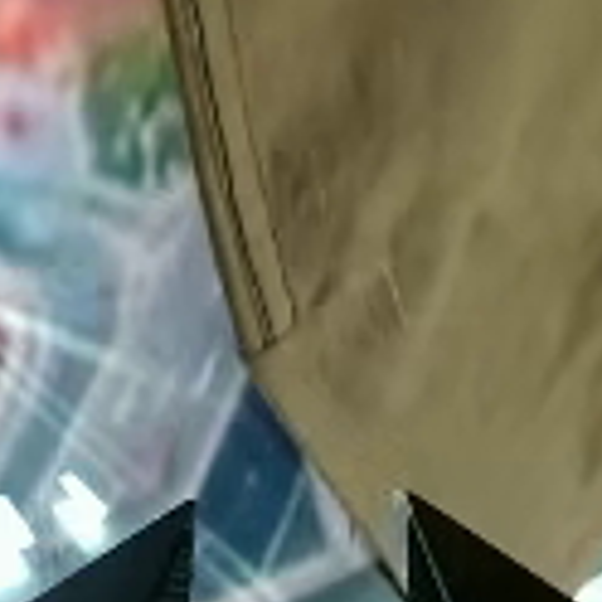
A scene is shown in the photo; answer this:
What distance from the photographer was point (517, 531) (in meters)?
0.342

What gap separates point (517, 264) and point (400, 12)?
0.279 ft

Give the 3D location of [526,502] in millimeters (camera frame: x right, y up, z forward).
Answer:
(66, -59, 339)

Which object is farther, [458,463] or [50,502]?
[458,463]

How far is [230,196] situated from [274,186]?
1.1 centimetres

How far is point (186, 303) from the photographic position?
213 millimetres

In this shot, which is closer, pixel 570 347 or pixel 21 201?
pixel 21 201

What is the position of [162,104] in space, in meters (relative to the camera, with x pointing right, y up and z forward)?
(-0.022, 0.032, 0.191)

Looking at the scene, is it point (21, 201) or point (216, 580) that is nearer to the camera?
point (21, 201)

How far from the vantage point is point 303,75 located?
0.212 metres

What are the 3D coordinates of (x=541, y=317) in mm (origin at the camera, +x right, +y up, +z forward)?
(62, -4, 302)

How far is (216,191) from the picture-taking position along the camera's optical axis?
0.205m

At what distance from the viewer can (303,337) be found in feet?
0.777

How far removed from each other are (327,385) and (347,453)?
0.076 ft

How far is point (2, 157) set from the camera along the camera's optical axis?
0.176 meters

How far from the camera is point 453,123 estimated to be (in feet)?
0.803

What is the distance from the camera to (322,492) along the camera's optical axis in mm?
268

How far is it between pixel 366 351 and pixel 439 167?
4.3 cm

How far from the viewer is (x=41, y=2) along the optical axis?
0.169 m

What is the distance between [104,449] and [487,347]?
113 millimetres

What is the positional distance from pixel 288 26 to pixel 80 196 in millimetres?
48
